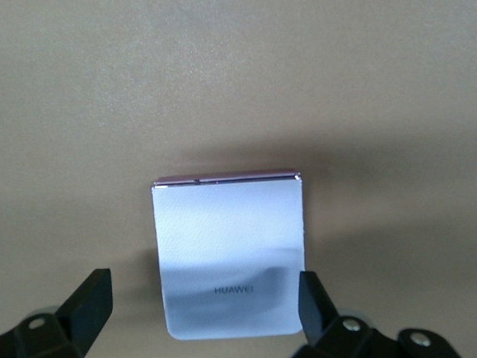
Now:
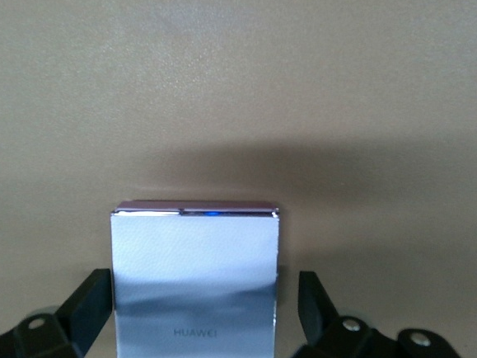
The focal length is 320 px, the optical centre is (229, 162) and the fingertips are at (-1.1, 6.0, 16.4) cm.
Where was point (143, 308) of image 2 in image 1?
[185, 278]
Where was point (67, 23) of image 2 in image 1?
[102, 24]
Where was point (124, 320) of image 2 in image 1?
[170, 289]
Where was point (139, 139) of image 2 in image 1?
[172, 122]
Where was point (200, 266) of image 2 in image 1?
[234, 228]
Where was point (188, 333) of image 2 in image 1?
[227, 290]
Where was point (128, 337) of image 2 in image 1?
[174, 306]
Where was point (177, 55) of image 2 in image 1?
[200, 43]
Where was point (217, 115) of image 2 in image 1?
[239, 94]
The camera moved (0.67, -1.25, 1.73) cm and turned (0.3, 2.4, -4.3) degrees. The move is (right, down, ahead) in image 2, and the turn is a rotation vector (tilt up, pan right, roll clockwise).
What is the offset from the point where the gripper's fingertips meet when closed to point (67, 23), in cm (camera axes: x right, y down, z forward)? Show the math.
Match in image 1: (102, 24)
Lens distortion: small
With the camera's turn undone = (102, 24) rotated by (-0.3, -2.4, 4.3) degrees = (97, 14)
Shift in x = 97 − 67 = 30 px
Pixels from centre = 97 − 229 = -132 px
Depth = (focal length × move right − pixels from centre × move ahead) / shift = (320 × 0.67 − (-132) × 1.73) / 30 = (214.4 − (-228.36)) / 30 = 442.76 / 30 = 14.8 cm
Right of the camera = (x − centre x) × depth / focal length = (67 − 229) × 14.8 / 320 = -7.5 cm
Down from the camera = (y − centre y) × depth / focal length = (23 − 162) × 14.8 / 320 = -6.4 cm
From the fingertips = (right, down, depth) − fingertips = (-7.5, -6.4, 14.8) − (-1.1, 6.0, 16.4) = (-6.4, -12.4, -1.6) cm
Would the fingertips close on that exact spot? no
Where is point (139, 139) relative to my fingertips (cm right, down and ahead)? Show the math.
Match in image 1: (172, 122)
Lens distortion: small
With the camera's turn undone = (172, 122) rotated by (-0.3, -2.4, 4.3) degrees = (161, 119)
Shift in x = 161 − 139 = 22 px
Pixels from centre = 161 − 229 = -68 px
Depth = (focal length × move right − pixels from centre × move ahead) / shift = (320 × 0.67 − (-68) × 1.73) / 22 = (214.4 − (-117.64)) / 22 = 332.04 / 22 = 15.1 cm
Right of the camera = (x − centre x) × depth / focal length = (139 − 229) × 15.1 / 320 = -4.2 cm
Down from the camera = (y − centre y) × depth / focal length = (139 − 162) × 15.1 / 320 = -1.1 cm
From the fingertips = (right, down, depth) − fingertips = (-4.2, -1.1, 15.1) − (-1.1, 6.0, 16.4) = (-3.1, -7.1, -1.3) cm
Would the fingertips close on that exact spot? no
